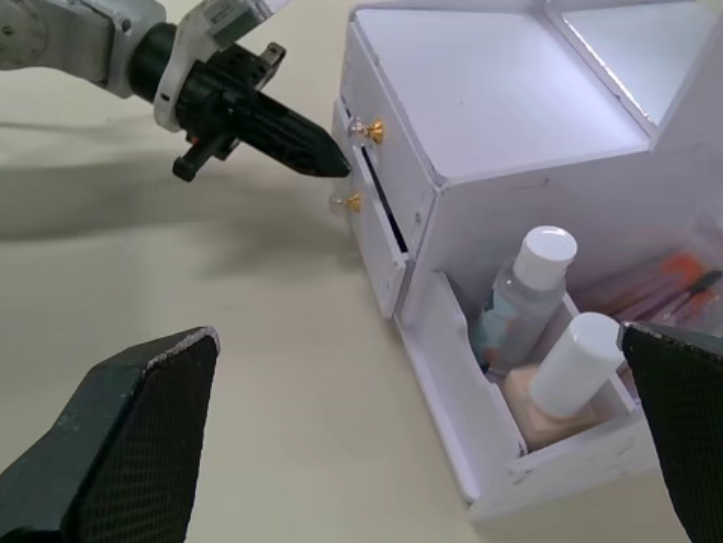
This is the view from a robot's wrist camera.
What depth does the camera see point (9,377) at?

30.4 centimeters

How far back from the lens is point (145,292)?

34.6 centimeters

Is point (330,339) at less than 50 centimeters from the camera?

yes

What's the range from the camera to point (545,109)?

31.0 centimeters

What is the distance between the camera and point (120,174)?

40.3 centimeters

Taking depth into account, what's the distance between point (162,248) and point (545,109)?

23.7 centimeters

